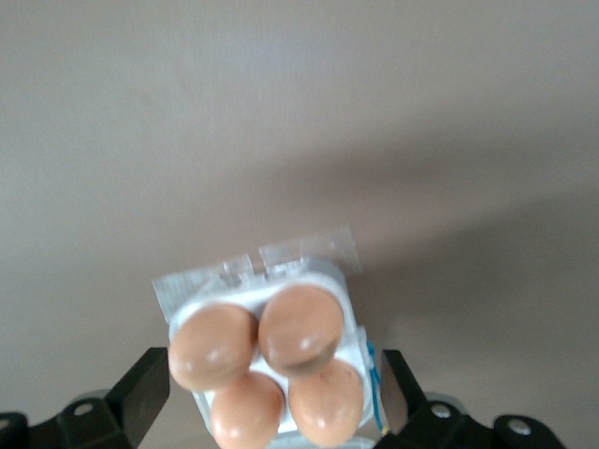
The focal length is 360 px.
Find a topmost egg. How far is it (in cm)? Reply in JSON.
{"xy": [300, 329], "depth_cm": 15.6}
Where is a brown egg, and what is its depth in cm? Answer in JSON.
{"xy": [212, 346], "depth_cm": 15.9}
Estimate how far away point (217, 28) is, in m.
0.19
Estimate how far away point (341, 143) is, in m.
0.20
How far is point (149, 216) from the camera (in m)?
0.22
